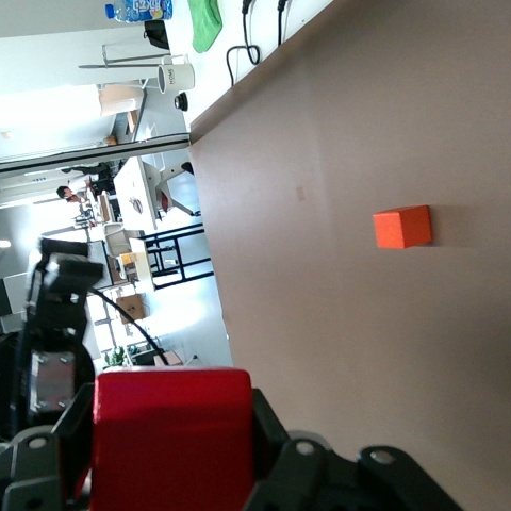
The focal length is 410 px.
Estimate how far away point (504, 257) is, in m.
0.461
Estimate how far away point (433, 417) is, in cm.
62.5
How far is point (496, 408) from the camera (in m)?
0.515
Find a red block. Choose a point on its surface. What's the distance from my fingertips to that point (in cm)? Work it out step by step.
Where the fingertips would meet: at (176, 407), depth ≈ 16.4 cm
Red block: at (404, 228), depth ≈ 53.9 cm
Ahead = object depth − fingertip depth = 53.9 − 16.4 = 37.5 cm
Right of the fingertips ≈ 27.4 cm
Down from the fingertips ≈ -9.8 cm
Total distance = √(ahead² + right² + down²) = √(37.5² + 27.4² + (-9.8)²) = 47.5 cm
